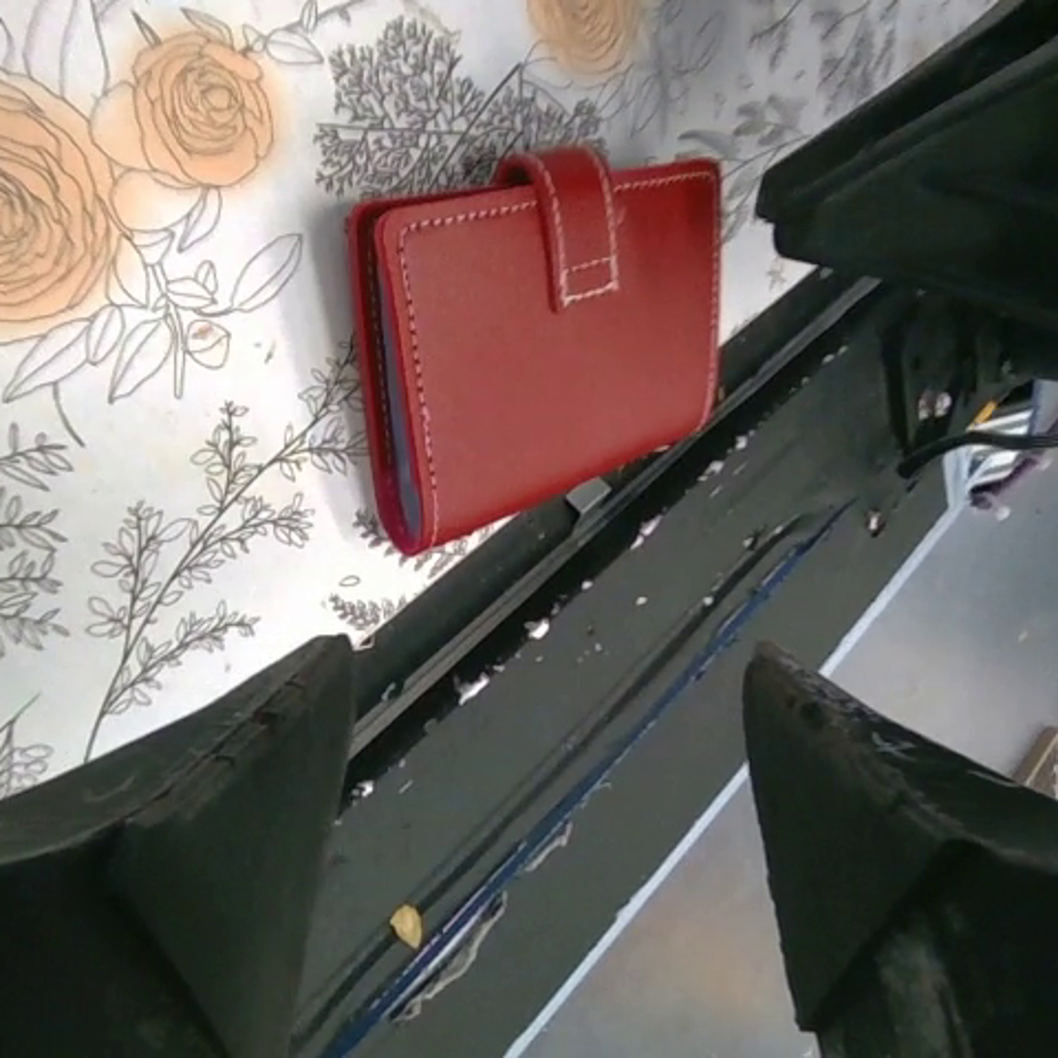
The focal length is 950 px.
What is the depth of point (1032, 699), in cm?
60.5
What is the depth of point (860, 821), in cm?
9.1
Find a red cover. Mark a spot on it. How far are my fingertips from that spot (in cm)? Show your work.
Where the fingertips would meet: at (541, 658), depth ≈ 14.9 cm
Red cover: at (534, 281), depth ≈ 21.0 cm
Ahead = object depth - fingertip depth = 21.0 - 14.9 = 6.1 cm
Right of the fingertips ≈ -0.2 cm
Down from the fingertips ≈ -7.6 cm
Straight-line distance = √(ahead² + right² + down²) = √(6.1² + (-0.2)² + (-7.6)²) = 9.7 cm
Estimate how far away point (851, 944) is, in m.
0.093
